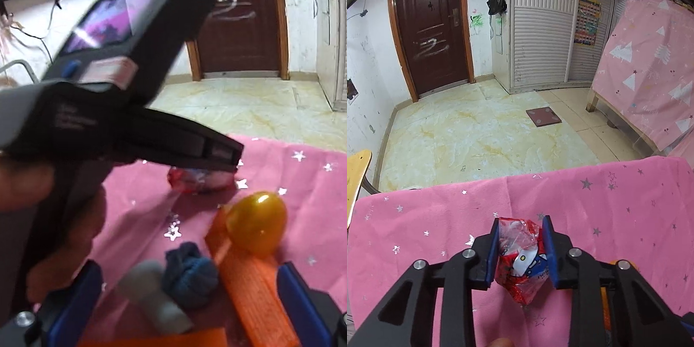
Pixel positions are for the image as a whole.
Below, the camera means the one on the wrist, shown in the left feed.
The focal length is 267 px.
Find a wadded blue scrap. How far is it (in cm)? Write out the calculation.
Position in the image: (191, 275)
Edges: (168, 296), (207, 257)
Size in the image = sqrt((207 - 168)^2 + (296 - 257)^2) = 55 px
Real size: about 3.3 cm
Distance from the camera = focal length * real size / size in the image = 267 * 3.3 / 55 = 16.0 cm
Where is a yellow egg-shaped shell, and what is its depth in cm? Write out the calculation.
Position in the image: (258, 223)
Edges: (243, 249), (269, 192)
Size in the image = sqrt((269 - 243)^2 + (249 - 192)^2) = 63 px
Real size: about 4.0 cm
Distance from the camera = focal length * real size / size in the image = 267 * 4.0 / 63 = 17.0 cm
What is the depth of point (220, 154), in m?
0.132
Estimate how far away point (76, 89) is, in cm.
7.5
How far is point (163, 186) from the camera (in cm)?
24.3
